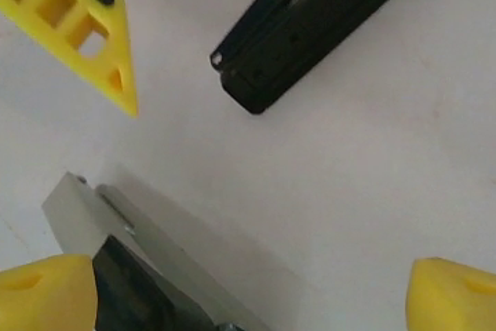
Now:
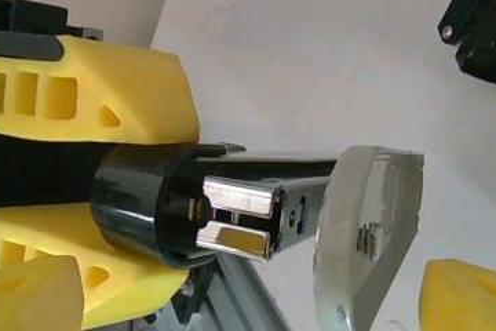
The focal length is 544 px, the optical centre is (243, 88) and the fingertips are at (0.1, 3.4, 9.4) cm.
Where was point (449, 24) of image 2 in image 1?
[221, 52]
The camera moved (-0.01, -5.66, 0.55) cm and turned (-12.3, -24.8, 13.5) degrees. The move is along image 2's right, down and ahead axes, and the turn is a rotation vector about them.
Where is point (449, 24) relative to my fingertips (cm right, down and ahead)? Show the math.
Match in image 1: (221, 52)
Lens distortion: small
Corrected for the turn = (221, 52) rotated by (12.3, 24.8, -13.5) degrees = (446, -101)
Disparity in y = -101 - 24 = -125 px
Pixels from centre = -101 - 88 = -189 px
Depth = (focal length × move down - pixels from centre × move ahead) / disparity = (544 × (-5.66) - (-189) × 0.55) / (-125) = (-3079.04 - (-103.95)) / (-125) = -2975.09 / (-125) = 23.8 cm
Right of the camera = (x - centre x) × depth / focal length = (449 - 243) × 23.8 / 544 = 9.0 cm
Down from the camera = (y - centre y) × depth / focal length = (24 - 88) × 23.8 / 544 = -2.8 cm
Offset = (right, down, depth) - fingertips = (9.0, -2.8, 23.8) - (0.1, 3.4, 9.4) = (8.9, -6.2, 14.4) cm
Between the fingers? no
